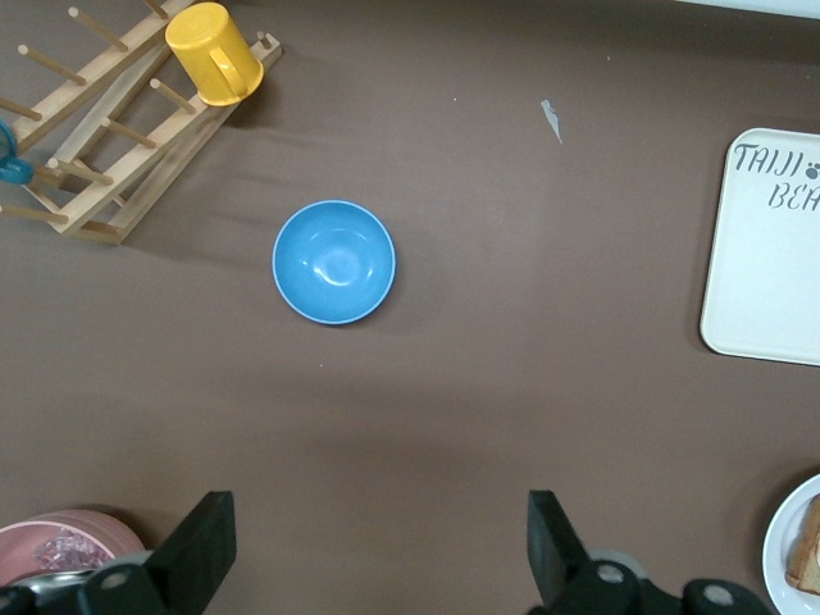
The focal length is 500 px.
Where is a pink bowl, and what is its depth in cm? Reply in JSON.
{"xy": [64, 538], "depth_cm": 56.5}
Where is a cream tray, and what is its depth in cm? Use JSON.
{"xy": [766, 256], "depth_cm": 57.8}
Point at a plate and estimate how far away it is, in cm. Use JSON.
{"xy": [777, 564], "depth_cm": 57.6}
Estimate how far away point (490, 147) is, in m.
0.58
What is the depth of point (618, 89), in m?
0.57
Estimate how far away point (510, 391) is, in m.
0.59
